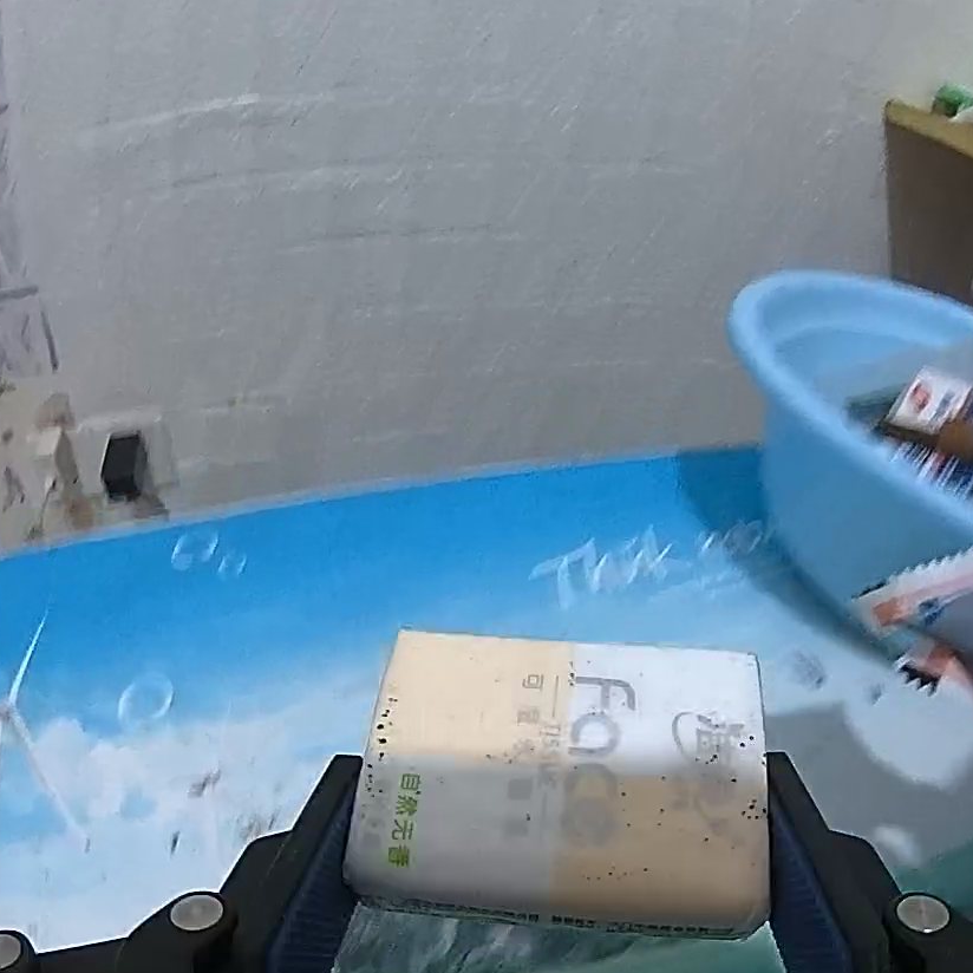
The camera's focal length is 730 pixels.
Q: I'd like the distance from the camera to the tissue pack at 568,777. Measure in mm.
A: 104mm
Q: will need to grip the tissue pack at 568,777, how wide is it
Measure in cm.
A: 6.0cm
